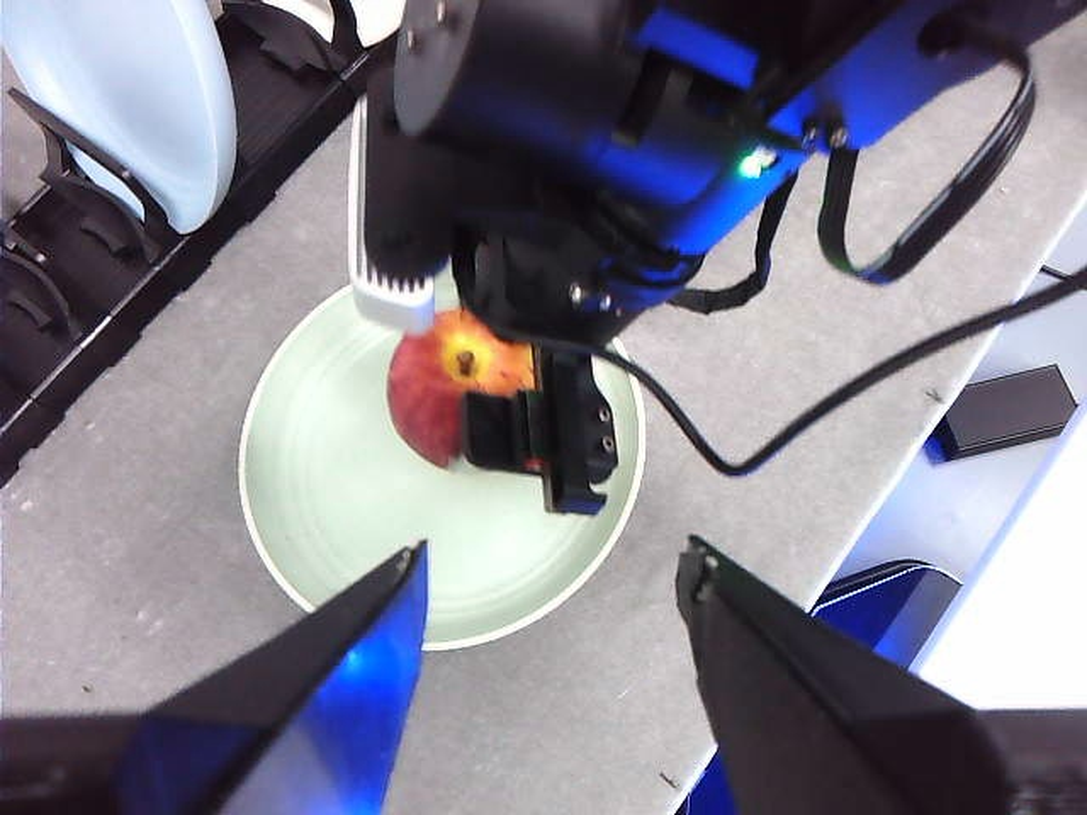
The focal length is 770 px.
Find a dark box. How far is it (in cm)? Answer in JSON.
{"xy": [1006, 413], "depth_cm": 106.9}
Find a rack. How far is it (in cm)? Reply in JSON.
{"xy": [101, 289], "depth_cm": 43.9}
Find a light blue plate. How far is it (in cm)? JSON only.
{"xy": [143, 94], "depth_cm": 42.1}
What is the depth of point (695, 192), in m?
0.17
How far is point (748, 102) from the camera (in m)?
0.15
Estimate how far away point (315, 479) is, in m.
0.40
